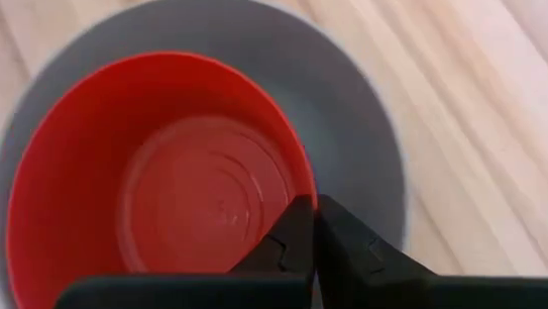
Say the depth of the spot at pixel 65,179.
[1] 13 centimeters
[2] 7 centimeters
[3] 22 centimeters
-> 1
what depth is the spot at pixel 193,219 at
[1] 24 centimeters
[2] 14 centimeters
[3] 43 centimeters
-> 2
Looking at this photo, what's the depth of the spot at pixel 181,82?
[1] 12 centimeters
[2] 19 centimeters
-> 1
